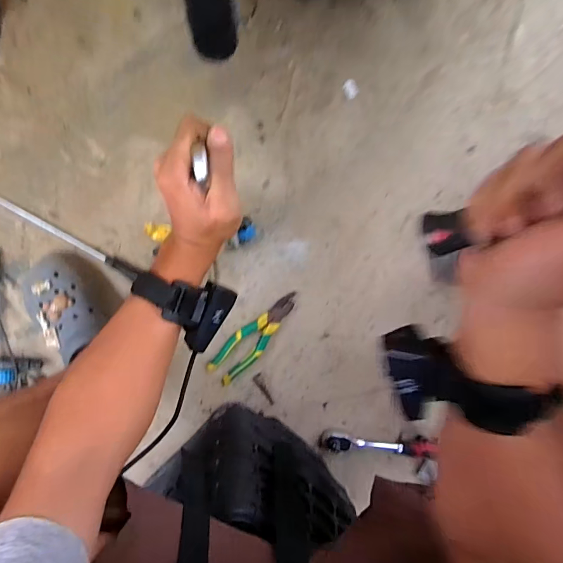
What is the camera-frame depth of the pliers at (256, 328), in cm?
65.2
